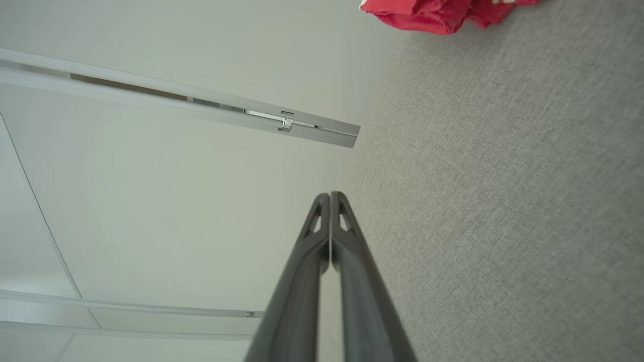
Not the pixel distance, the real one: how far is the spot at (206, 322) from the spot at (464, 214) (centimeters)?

approximately 147.5 cm

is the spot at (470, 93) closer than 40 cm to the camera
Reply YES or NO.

YES

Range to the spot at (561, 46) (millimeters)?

approximately 130 mm

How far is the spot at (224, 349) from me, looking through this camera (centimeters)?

approximately 124.5 cm

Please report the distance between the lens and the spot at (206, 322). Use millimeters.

approximately 1265 mm

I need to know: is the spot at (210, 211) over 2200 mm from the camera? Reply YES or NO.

NO

